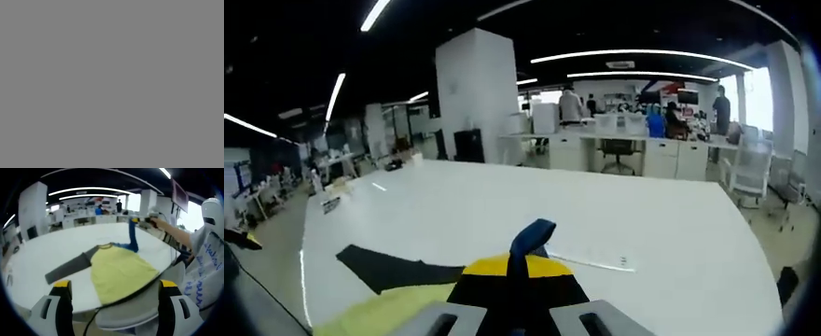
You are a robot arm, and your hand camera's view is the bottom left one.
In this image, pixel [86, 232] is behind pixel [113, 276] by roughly 488 millimeters.
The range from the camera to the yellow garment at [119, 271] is 395 millimeters.
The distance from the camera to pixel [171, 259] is 511 millimeters.
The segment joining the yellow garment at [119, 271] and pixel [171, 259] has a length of 487 millimeters.
